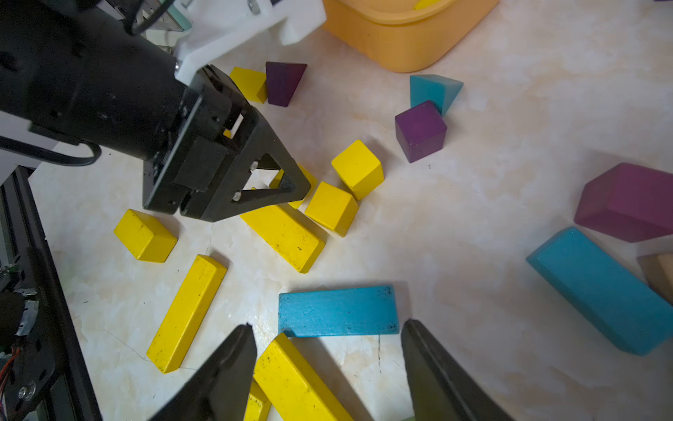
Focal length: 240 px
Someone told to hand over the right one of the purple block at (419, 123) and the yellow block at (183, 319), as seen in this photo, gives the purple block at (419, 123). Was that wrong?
no
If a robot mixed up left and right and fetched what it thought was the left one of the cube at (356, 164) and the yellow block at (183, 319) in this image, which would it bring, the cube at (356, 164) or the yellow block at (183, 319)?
the cube
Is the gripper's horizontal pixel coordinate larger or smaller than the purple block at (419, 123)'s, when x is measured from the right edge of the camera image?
larger
